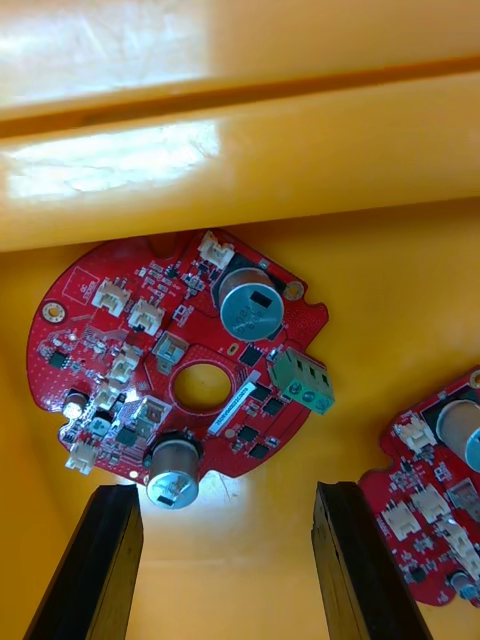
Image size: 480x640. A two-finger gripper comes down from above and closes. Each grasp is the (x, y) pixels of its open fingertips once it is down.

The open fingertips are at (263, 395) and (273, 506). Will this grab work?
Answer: No

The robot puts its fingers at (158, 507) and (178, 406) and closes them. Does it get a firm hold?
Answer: Yes

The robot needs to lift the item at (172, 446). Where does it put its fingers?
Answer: [[117, 457], [232, 464]]

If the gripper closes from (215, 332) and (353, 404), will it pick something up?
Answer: No

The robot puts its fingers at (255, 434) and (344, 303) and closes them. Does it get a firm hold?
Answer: Yes

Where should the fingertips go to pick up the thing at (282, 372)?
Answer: [[273, 414], [331, 333]]

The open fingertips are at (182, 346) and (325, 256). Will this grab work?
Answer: Yes

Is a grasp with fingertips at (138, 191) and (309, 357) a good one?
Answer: Yes

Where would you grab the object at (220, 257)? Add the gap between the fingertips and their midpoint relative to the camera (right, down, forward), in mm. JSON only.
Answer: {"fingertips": [[176, 299], [307, 252]], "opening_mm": 38, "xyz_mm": [3, -9, 108]}

